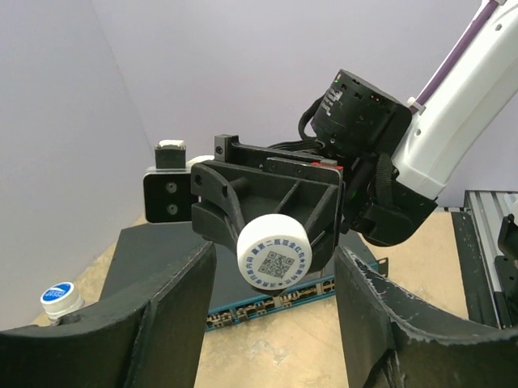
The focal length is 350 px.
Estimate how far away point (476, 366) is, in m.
0.04
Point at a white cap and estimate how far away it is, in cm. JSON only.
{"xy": [273, 244], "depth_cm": 13.4}
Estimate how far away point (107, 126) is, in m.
0.76
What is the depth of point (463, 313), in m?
0.49
